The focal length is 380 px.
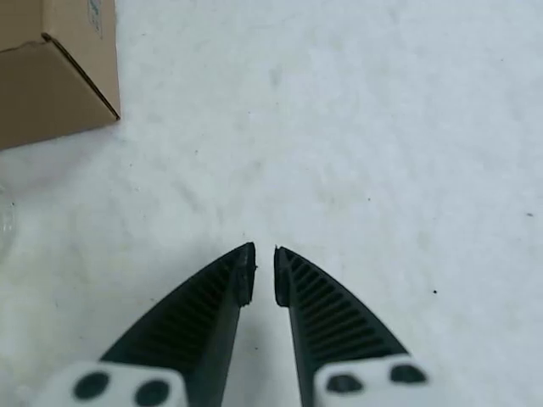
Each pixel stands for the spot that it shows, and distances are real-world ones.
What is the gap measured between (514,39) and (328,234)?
0.135 meters

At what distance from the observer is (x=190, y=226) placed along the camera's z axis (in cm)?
16.8

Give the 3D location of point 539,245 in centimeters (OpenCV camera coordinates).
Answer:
(10.9, 1.9, 15.5)

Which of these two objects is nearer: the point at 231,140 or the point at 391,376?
the point at 391,376

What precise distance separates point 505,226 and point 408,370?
10.8 centimetres

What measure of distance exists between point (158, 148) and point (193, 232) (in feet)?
0.149

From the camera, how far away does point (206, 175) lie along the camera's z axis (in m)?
0.175

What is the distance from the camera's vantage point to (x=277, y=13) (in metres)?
0.203

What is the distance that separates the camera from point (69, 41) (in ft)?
0.469

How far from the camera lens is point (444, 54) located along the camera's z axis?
18.7 cm

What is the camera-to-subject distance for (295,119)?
18.0cm

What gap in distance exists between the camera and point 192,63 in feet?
0.641

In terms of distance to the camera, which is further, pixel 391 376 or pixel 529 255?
pixel 529 255

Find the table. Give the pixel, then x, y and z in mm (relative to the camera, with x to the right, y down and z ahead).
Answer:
[381, 127], at (52, -32, 176)

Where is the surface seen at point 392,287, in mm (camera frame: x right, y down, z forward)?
(50, 36, 153)

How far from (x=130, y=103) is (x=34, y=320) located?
10.7cm

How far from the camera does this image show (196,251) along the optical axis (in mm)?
164

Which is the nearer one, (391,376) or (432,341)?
(391,376)
